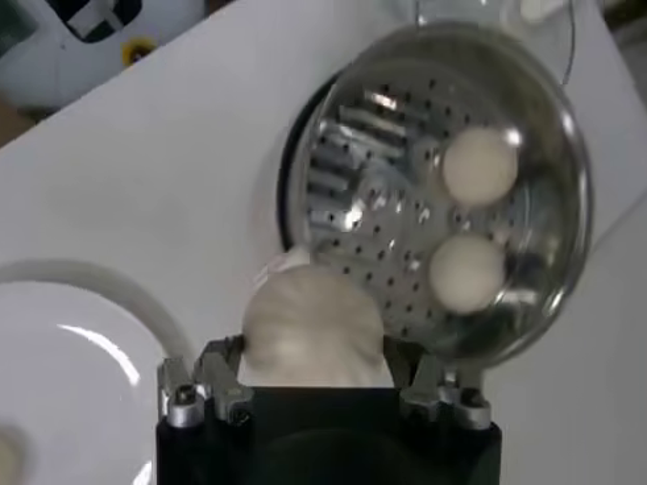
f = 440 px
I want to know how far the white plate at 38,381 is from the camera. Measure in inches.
approx. 17.5 in
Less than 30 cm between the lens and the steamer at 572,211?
no
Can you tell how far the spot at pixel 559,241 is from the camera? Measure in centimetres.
approx. 45.4 cm
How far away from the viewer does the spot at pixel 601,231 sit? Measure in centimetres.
approx. 75.5 cm
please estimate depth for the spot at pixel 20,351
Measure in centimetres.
approx. 43.7 cm
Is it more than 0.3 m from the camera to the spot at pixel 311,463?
no
